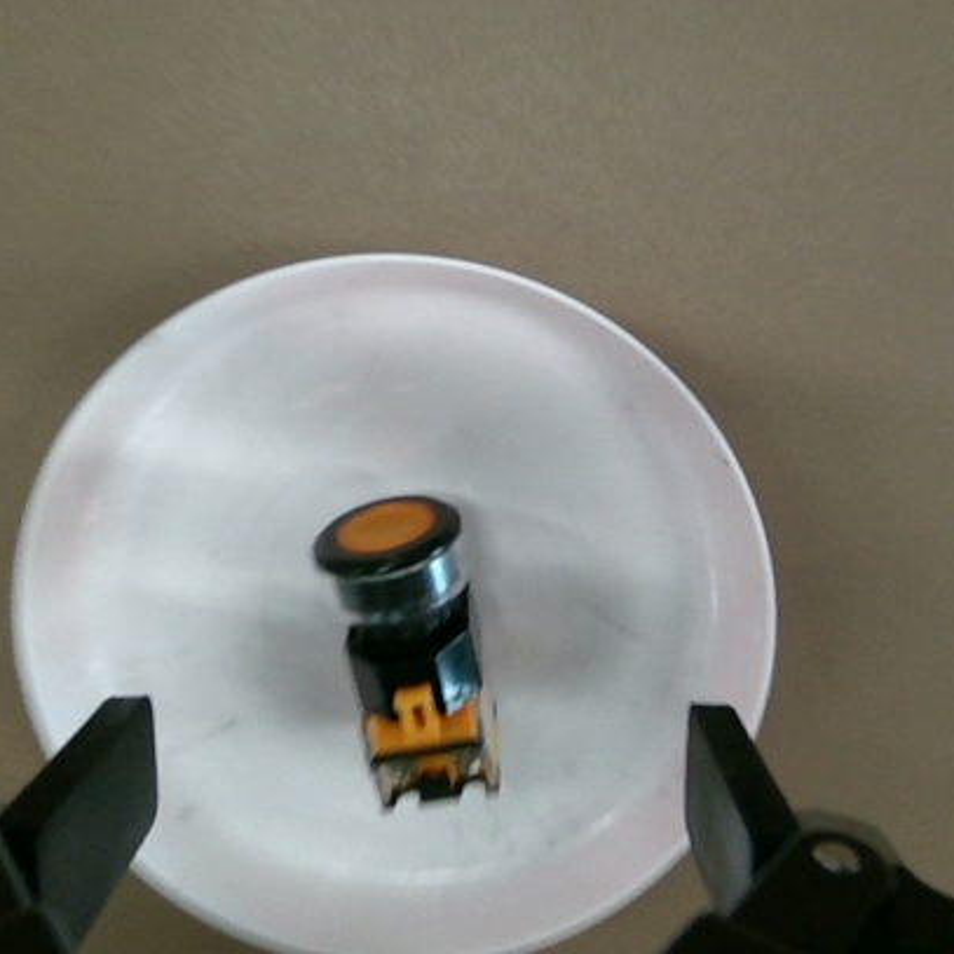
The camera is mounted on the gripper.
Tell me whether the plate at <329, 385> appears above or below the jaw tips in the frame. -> above
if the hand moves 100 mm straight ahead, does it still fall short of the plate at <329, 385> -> no
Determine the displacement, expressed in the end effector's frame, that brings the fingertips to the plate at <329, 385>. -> left 2.8 cm, up 5.4 cm and forward 6.9 cm
